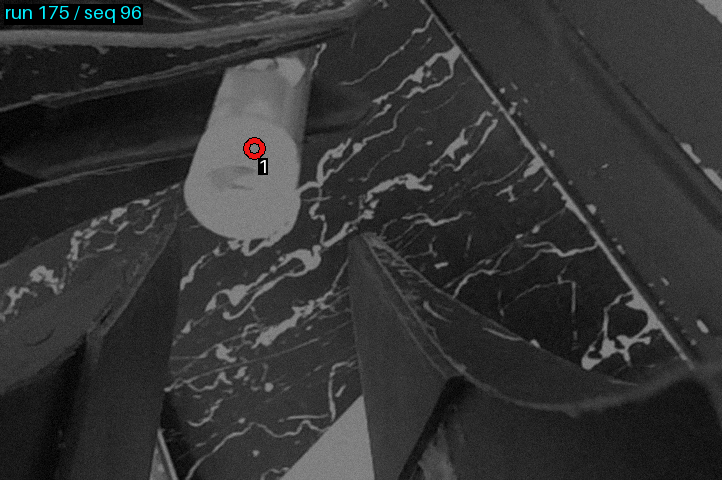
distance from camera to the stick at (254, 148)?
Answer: about 4.8 inches
